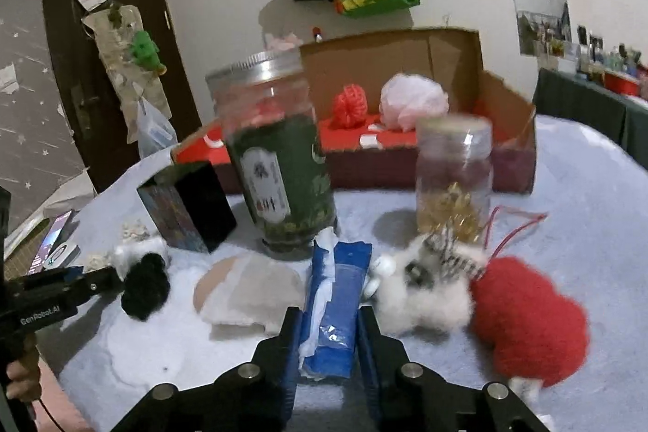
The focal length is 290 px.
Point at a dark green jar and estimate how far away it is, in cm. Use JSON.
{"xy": [261, 95], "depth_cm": 12.7}
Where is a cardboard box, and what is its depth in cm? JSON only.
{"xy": [446, 55], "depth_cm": 33.0}
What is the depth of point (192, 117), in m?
1.460
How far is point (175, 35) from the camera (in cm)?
117.9
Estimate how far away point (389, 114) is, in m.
0.341
